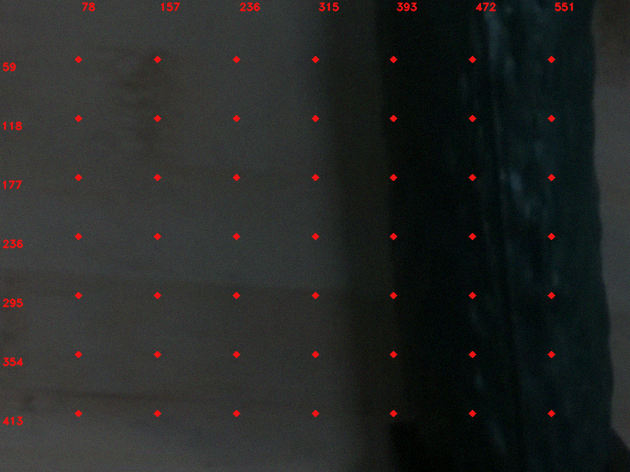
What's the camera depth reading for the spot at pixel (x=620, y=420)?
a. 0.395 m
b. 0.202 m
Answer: b.
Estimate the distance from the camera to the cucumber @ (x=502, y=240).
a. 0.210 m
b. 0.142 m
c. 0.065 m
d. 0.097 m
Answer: b.
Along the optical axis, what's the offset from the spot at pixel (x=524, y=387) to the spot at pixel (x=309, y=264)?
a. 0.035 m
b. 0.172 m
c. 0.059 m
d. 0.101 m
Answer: c.
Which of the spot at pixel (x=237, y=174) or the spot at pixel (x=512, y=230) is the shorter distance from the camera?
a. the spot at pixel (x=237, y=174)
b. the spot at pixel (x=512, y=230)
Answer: b.
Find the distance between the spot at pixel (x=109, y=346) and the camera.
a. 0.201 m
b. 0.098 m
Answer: a.
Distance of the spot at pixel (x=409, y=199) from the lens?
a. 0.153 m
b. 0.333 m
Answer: a.
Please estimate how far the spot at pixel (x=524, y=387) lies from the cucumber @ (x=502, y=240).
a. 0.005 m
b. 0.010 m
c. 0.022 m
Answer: c.
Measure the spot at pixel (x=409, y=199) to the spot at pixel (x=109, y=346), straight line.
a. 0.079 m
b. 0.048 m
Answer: a.
